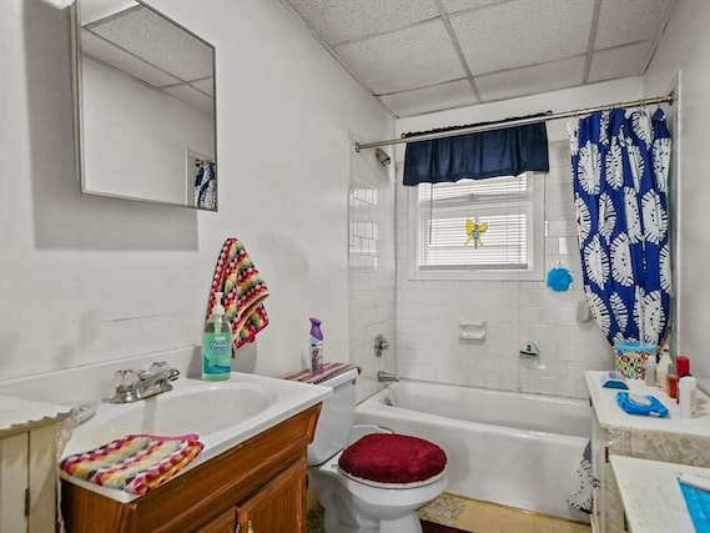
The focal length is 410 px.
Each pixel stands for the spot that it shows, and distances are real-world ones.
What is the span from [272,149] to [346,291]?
3.08 ft

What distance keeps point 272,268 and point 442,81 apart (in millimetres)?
1693

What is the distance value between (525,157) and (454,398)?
171cm

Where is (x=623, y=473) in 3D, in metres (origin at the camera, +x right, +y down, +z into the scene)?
(0.68, 0.53, 1.03)

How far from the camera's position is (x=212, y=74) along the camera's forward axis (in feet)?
4.91

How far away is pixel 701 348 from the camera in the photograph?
1566 mm

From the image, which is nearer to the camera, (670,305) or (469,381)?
(670,305)

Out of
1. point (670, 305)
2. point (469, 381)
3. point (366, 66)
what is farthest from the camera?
point (469, 381)

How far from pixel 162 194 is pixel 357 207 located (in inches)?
56.6

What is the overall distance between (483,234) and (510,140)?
0.65 m

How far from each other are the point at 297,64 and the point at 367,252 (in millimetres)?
1193

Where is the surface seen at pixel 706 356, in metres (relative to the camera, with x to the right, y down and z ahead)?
(1.33, 0.34, 1.51)

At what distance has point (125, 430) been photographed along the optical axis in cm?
104

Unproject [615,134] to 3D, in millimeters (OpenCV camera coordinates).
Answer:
(1399, -709, 2160)

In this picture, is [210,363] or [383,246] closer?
[210,363]

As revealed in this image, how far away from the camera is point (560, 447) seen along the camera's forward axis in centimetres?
204

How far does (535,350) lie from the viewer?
2722 millimetres

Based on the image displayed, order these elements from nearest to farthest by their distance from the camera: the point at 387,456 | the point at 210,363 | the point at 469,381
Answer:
1. the point at 210,363
2. the point at 387,456
3. the point at 469,381

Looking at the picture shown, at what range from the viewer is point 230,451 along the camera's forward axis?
920 millimetres

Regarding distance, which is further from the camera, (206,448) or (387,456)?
(387,456)

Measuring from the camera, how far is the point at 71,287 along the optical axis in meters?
1.11

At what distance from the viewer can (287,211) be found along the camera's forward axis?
194 centimetres

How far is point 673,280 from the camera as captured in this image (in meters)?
1.99
